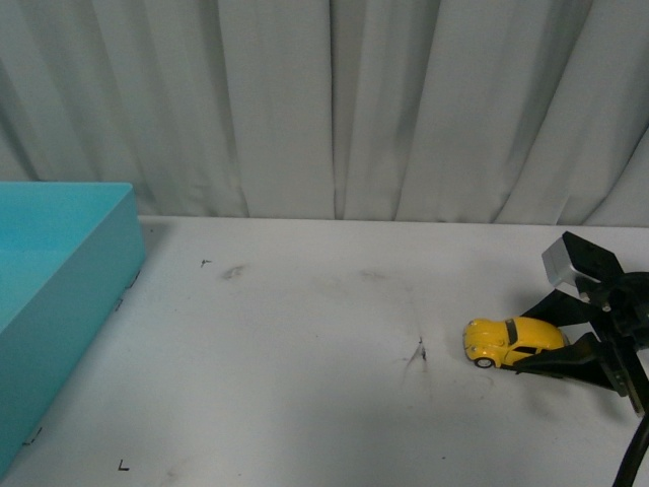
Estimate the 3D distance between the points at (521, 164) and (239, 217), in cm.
40.4
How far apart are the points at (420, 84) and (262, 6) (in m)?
0.190
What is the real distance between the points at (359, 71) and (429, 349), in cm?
31.6
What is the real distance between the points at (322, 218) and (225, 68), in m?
0.240
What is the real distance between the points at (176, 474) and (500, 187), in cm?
50.1
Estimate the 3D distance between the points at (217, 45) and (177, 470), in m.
0.420
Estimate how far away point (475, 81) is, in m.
0.436
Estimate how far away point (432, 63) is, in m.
0.429
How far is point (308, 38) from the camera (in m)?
0.420
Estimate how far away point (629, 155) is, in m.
0.507
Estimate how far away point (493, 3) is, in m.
0.391
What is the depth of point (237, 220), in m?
0.611
